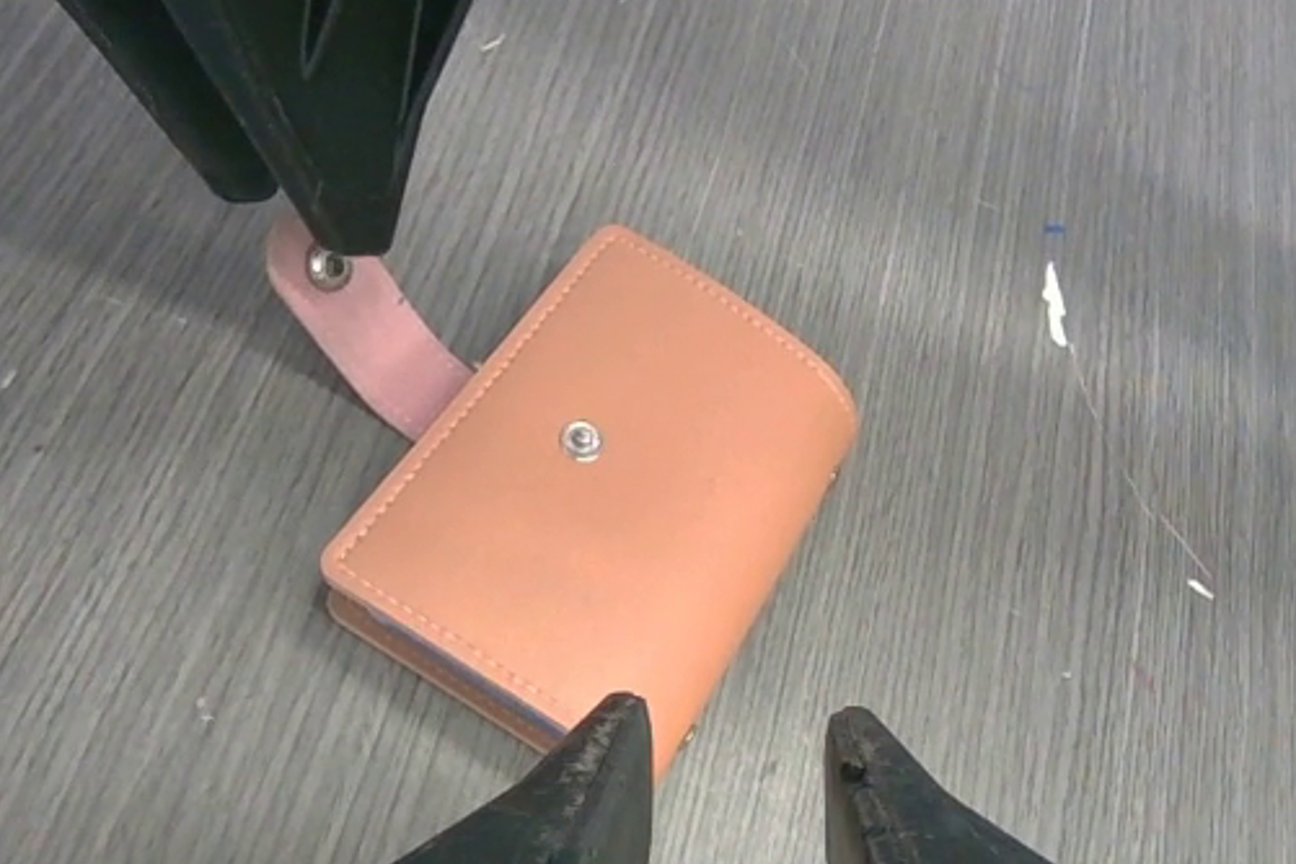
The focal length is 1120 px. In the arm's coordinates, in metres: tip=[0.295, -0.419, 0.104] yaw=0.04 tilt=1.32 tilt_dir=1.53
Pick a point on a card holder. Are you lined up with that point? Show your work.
Card holder: at (557, 557)
Where the gripper would land if lowered straight down: (607, 849)
Gap right in the picture ≈ -0.018 m
Gap up in the picture ≈ 0.050 m
Picture right, in the arm's axes = (cos(yaw), sin(yaw)) = (cos(0.04), sin(0.04)) = (0.999, 0.040)
Picture up, in the arm's axes = (-sin(yaw), cos(yaw)) = (-0.040, 0.999)
Move = gap right × picture right + gap up × picture up = -0.018 × (0.999, 0.040) + 0.050 × (-0.040, 0.999) = (-0.020, 0.049) m
New position = tip + move = (0.295, -0.419) + (-0.020, 0.049) = (0.275, -0.370) m
Length of the move = √((-0.020)² + 0.049²) = 0.053 m
Lined up (within 0.02 m)? 0.053 ≥ 0.02, so no
